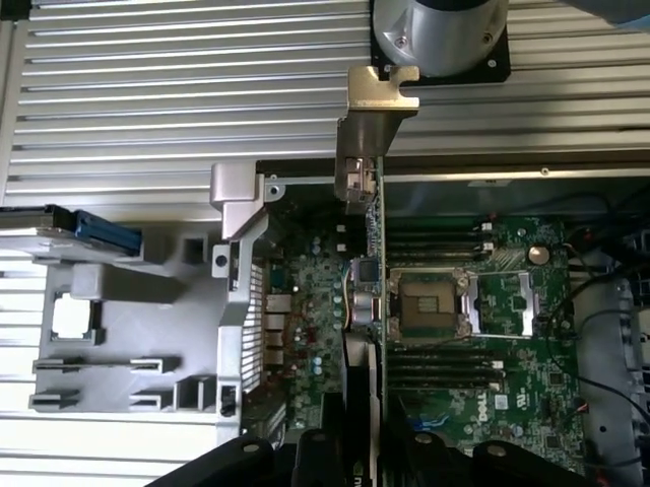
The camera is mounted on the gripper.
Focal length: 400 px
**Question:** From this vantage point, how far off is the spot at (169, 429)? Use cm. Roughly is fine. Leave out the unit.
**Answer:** 43

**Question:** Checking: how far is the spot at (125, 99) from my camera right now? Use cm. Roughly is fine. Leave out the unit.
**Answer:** 51

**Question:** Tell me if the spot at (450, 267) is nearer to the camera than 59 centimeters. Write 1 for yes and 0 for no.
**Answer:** 1

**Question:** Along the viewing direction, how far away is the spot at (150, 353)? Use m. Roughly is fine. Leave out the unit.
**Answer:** 0.44

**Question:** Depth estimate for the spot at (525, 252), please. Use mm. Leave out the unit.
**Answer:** 409

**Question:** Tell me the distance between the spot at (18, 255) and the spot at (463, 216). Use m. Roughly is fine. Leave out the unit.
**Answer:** 0.53

